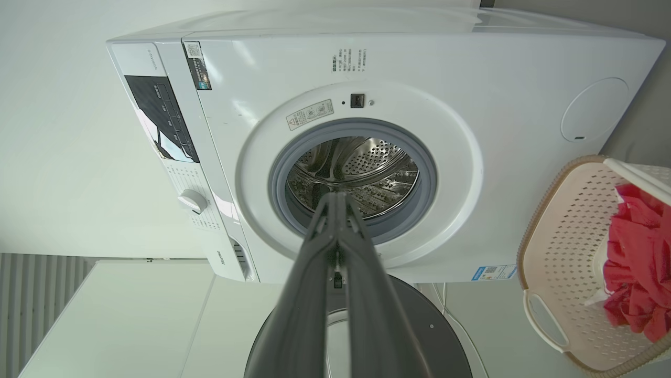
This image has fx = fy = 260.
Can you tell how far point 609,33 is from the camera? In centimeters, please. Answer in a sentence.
As far as I can tell, point 609,33 is 35.3 centimetres from the camera.
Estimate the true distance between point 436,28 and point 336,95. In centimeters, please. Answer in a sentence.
A string stretched from point 436,28 to point 336,95 would measure 16.9 centimetres.
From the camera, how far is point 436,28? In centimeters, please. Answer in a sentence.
The z-distance from the camera to point 436,28 is 35.9 centimetres.
